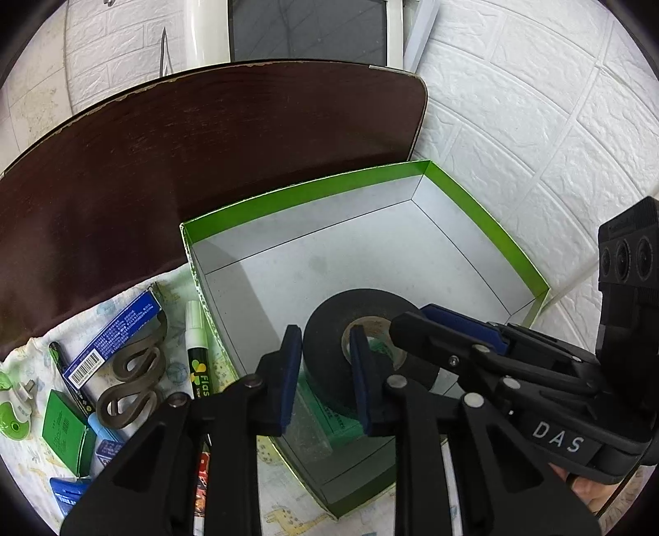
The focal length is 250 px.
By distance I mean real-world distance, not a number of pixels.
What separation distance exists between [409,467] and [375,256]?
0.735 feet

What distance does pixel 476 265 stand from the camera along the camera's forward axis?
0.886 feet

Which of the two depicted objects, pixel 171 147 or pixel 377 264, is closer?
pixel 171 147

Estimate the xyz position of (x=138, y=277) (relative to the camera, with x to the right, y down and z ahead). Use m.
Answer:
(-0.166, 0.007, 0.171)

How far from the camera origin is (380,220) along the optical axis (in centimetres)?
28.8

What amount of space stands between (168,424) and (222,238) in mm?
162

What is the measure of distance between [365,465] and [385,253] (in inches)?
8.00

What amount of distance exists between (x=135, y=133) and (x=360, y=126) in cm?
17.7

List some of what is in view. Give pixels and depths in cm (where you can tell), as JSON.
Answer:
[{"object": "dark table", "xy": [206, 157], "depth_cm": 14.2}, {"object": "brown band", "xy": [132, 379]}, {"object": "blue carton", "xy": [110, 333]}, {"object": "white marker", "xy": [195, 351], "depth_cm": 16.1}, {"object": "green-labelled bottle", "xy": [325, 416], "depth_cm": 11.8}, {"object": "black tape roll", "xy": [330, 351], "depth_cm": 11.6}]

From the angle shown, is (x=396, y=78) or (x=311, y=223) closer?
(x=396, y=78)

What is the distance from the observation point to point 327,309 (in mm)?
126

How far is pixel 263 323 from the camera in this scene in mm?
198

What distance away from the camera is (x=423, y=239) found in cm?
28.6

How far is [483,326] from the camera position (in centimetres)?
12.4

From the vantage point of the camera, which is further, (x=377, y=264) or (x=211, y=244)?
(x=377, y=264)

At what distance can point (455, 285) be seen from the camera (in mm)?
256

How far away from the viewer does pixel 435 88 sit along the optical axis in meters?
0.213

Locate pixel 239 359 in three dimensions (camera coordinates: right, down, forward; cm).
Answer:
(-7.1, 7.0, 17.8)
